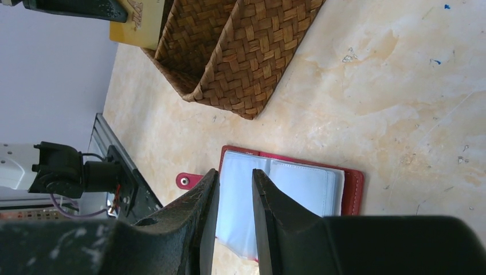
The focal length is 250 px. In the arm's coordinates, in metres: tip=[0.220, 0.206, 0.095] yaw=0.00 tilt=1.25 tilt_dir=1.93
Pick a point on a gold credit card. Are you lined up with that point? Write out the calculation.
Gold credit card: pixel (137, 32)
Going straight down, the gripper lands at: (302, 179)
Offset right in the picture ≈ -0.149 m
Offset up in the picture ≈ 0.166 m
Picture right, in the arm's axes = (cos(yaw), sin(yaw)) = (cos(0.00), sin(0.00)) = (1.000, 0.000)
Picture up, in the arm's axes = (-sin(yaw), cos(yaw)) = (0.000, 1.000)
Move = offset right × picture right + offset up × picture up = -0.149 × (1.000, 0.000) + 0.166 × (0.000, 1.000) = (-0.149, 0.166) m
New position = tip + move = (0.220, 0.206) + (-0.149, 0.166) = (0.071, 0.372) m
Length of the move = √((-0.149)² + 0.166²) = 0.223 m
Lined up (within 0.02 m)? 0.223 ≥ 0.02, so no
